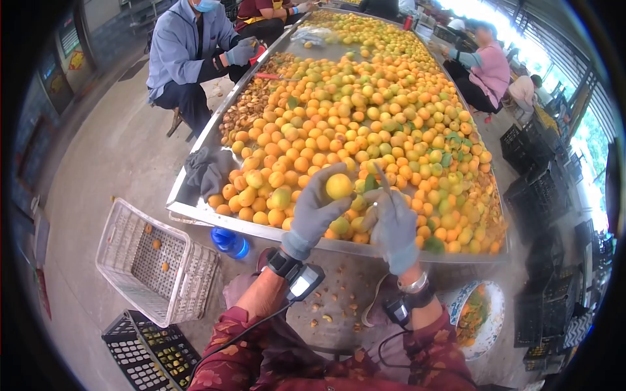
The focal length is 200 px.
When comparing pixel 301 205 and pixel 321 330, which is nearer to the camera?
pixel 301 205

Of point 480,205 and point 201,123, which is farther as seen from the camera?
point 201,123

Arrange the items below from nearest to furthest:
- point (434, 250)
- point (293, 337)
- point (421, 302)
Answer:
point (421, 302) < point (293, 337) < point (434, 250)

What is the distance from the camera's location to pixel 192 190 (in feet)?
1.508

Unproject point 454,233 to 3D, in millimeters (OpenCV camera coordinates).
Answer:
(383, 124, 450)

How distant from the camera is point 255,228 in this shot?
0.401 meters

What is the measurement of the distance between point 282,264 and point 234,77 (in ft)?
3.703

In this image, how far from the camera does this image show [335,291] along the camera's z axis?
2.460ft

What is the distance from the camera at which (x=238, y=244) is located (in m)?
0.673

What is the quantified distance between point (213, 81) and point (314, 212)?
1687mm

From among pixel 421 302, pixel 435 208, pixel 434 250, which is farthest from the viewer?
pixel 435 208

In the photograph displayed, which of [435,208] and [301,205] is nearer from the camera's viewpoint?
[301,205]

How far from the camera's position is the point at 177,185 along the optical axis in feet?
1.406

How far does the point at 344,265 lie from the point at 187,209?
640mm

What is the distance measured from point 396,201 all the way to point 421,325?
0.243 m

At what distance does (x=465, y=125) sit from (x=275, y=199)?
2.179 ft

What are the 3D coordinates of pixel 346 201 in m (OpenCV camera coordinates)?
(0.045, 0.020, 0.301)

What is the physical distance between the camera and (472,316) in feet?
1.437

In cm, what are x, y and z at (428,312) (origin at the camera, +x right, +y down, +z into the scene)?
(19.0, 21.2, 25.4)

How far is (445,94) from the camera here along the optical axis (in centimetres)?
64.2

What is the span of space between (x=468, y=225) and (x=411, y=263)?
35.1cm

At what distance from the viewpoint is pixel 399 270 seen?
27.7 centimetres

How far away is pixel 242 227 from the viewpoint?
0.396 m
